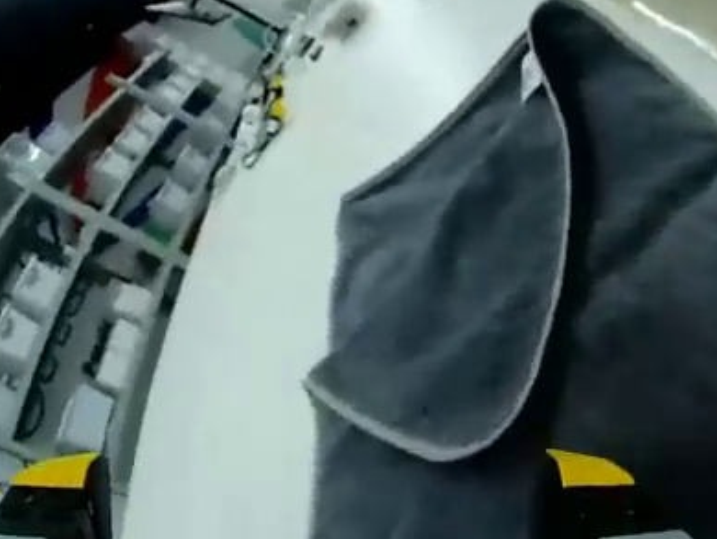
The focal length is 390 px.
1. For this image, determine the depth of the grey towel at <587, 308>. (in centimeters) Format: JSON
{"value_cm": 16.2}
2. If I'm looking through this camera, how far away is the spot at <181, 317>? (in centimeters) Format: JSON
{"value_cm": 94.0}
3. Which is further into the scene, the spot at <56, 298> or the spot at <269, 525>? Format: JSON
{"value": "spot at <56, 298>"}
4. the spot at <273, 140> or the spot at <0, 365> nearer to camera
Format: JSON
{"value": "spot at <273, 140>"}
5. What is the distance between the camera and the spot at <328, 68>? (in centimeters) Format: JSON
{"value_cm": 87.8}
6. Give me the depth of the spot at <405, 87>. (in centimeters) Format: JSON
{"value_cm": 47.1}
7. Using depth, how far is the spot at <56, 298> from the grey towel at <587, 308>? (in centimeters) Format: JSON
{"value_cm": 227.0}
